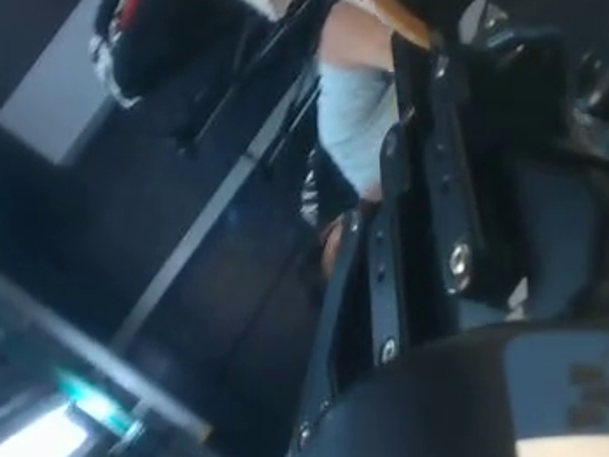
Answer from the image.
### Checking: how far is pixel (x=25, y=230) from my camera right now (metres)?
4.85 m

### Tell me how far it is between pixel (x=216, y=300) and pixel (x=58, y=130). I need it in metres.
1.04 m

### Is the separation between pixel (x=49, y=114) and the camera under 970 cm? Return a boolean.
True

